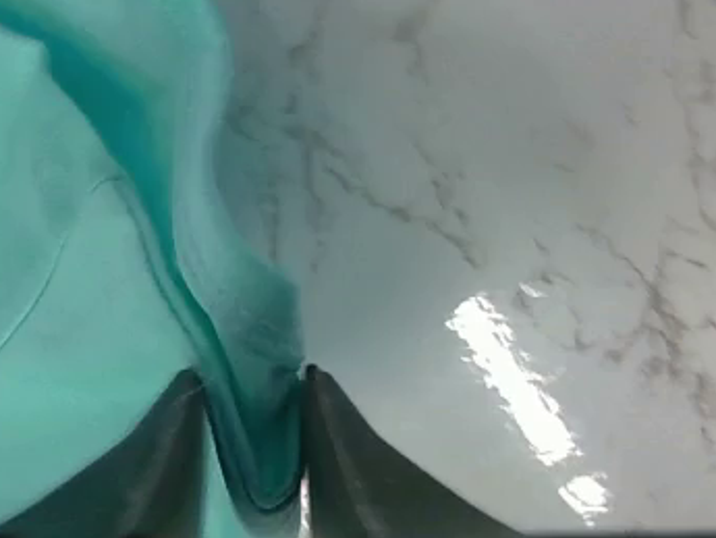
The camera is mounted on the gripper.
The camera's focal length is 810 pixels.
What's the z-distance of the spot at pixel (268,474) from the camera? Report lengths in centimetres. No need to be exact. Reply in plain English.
The spot at pixel (268,474) appears at a camera distance of 14 cm.

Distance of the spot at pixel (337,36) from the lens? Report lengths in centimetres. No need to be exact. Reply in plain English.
The camera is separated from the spot at pixel (337,36) by 19 cm.

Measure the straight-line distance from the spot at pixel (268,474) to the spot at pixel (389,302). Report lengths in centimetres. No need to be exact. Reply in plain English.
In the real scene, the spot at pixel (268,474) and the spot at pixel (389,302) are separated by 7 cm, point to point.

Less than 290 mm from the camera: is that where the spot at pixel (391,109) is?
yep

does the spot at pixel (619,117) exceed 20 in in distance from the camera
nope

